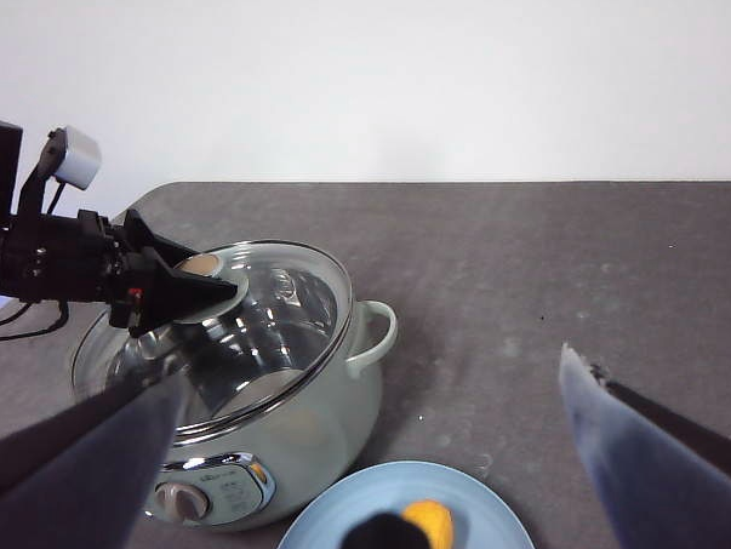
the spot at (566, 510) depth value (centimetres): 42.1
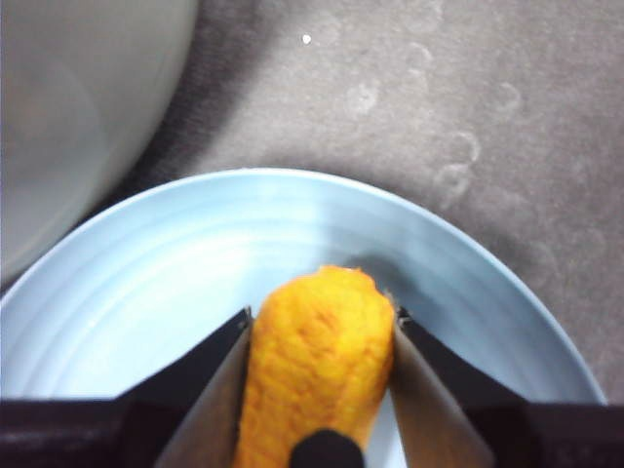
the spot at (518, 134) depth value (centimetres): 15.2
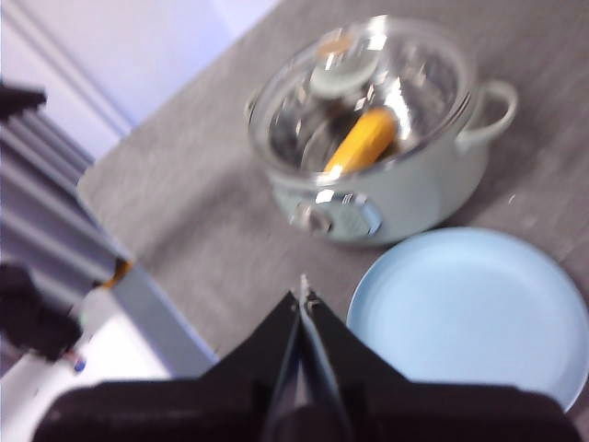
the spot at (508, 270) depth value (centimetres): 39.4
